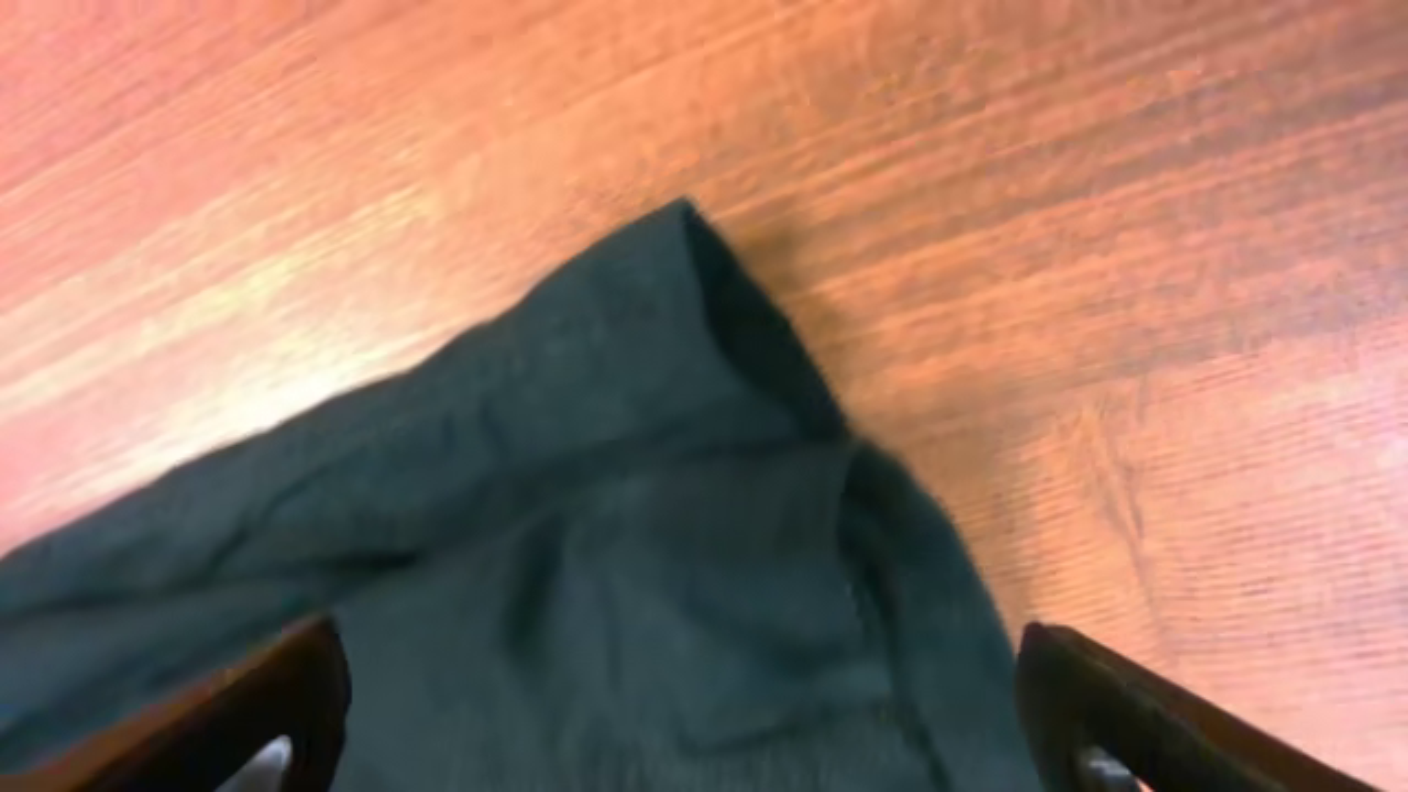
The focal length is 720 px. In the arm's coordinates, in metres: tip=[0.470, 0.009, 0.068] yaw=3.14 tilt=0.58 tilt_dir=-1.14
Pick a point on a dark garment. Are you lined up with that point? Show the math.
Dark garment: at (647, 586)
Spot straight below the gripper: (783, 570)
Gap right in the picture ≈ -0.034 m
Gap up in the picture ≈ -0.005 m
Picture right, in the arm's axes = (cos(yaw), sin(yaw)) = (cos(3.14), sin(3.14)) = (-1.000, 0.002)
Picture up, in the arm's axes = (-sin(yaw), cos(yaw)) = (-0.002, -1.000)
Move = gap right × picture right + gap up × picture up = -0.034 × (-1.000, 0.002) + (-0.005) × (-0.002, -1.000) = (0.034, 0.005) m
Target = tip + move = (0.470, 0.009) + (0.034, 0.005) = (0.504, 0.014) m
Distance to move = √(0.034² + 0.005²) = 0.034 m
Lined up (within 0.02 m)? 0.034 ≥ 0.02, so no
